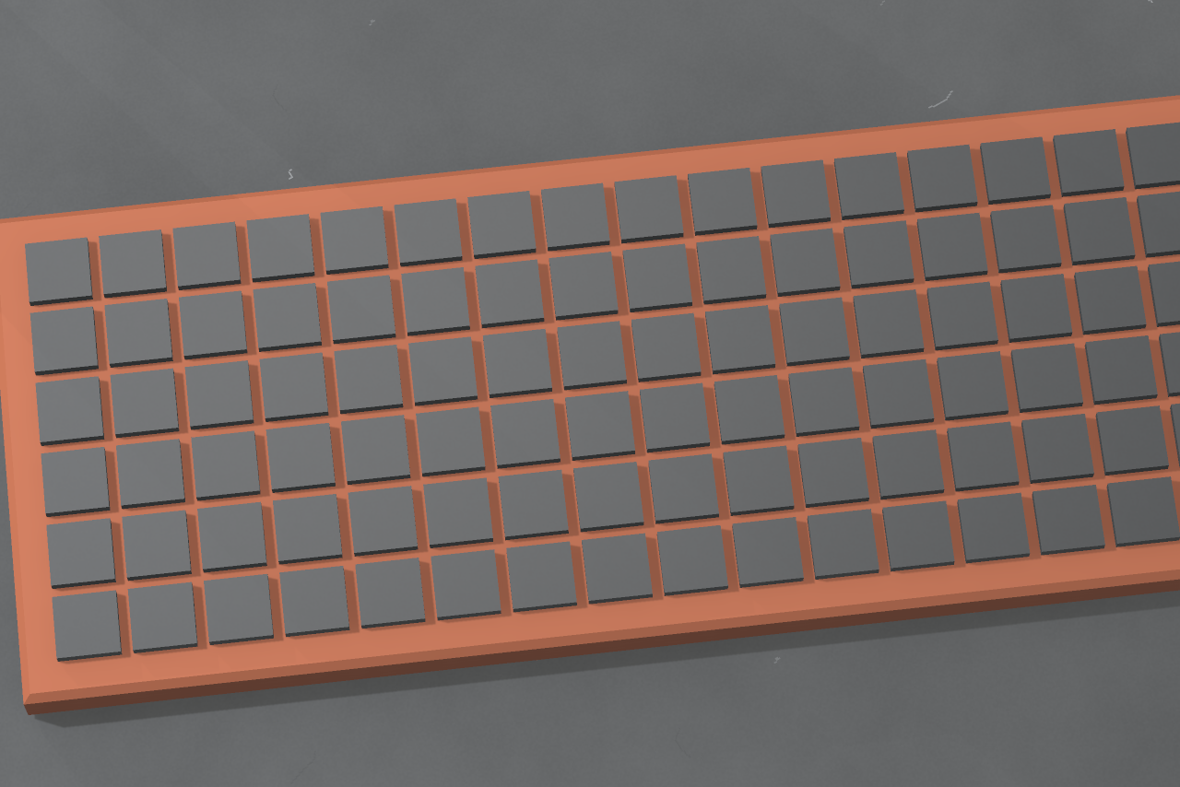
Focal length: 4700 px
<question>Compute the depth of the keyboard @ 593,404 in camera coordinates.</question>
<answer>around 1.188 m</answer>
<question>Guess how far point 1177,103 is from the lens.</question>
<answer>around 1.218 m</answer>
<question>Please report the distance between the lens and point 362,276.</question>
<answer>around 1.203 m</answer>
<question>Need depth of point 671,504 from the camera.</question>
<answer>around 1.179 m</answer>
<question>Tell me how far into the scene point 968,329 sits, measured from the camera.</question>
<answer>around 1.194 m</answer>
